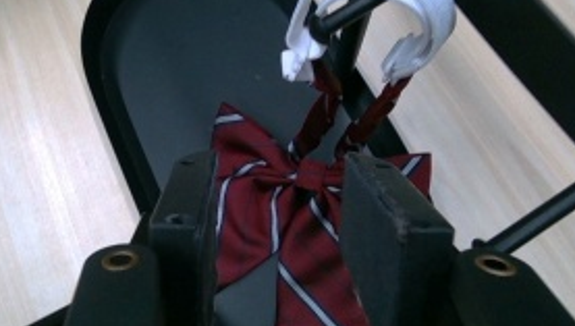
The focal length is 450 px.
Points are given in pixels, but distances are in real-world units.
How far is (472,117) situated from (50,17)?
12.22 inches

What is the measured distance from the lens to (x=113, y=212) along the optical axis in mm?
286

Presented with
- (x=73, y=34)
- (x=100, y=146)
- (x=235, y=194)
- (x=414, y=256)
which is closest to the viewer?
(x=414, y=256)

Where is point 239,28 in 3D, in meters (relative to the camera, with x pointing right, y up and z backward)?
(-0.035, 0.096, -0.319)

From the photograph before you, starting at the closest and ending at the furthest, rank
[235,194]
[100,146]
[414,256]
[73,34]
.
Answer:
[414,256] → [235,194] → [100,146] → [73,34]

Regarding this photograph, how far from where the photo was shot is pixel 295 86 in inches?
12.14

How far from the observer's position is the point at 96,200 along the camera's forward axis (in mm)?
288

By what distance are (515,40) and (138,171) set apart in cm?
23.5

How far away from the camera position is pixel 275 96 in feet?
1.004

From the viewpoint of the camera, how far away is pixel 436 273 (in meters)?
0.075

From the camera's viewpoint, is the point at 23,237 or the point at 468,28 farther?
the point at 468,28

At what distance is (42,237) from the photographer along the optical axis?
0.281 metres

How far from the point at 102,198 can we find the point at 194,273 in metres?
0.242

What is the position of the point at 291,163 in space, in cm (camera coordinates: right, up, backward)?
(0.2, 0.0, -26.4)

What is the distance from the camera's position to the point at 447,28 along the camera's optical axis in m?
0.125

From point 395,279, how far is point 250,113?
237 millimetres

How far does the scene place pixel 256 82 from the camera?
30.9 cm

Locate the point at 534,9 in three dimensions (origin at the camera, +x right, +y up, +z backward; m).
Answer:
(0.056, 0.035, -0.110)

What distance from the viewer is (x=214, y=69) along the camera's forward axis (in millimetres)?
311

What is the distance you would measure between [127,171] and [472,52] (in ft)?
0.796

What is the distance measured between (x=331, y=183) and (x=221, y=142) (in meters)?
0.073

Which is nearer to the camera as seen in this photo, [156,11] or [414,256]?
[414,256]
